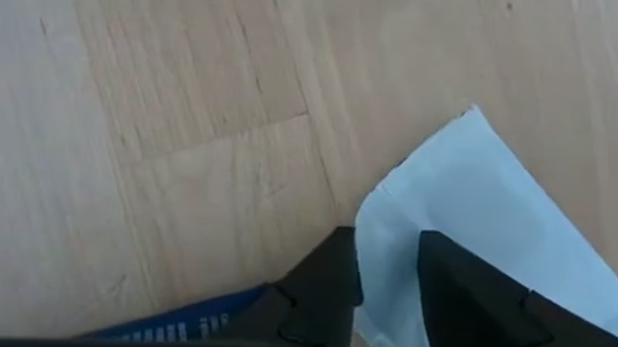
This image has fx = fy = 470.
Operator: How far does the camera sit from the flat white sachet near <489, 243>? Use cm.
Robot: 9.6 centimeters.
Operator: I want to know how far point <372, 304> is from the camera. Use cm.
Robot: 9.8 centimeters.
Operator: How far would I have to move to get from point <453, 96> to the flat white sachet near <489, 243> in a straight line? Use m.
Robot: 0.032 meters.
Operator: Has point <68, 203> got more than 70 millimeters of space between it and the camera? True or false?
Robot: True.
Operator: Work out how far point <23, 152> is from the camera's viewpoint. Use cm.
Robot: 10.0 centimeters.
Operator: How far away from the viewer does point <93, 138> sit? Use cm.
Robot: 9.9 centimeters.
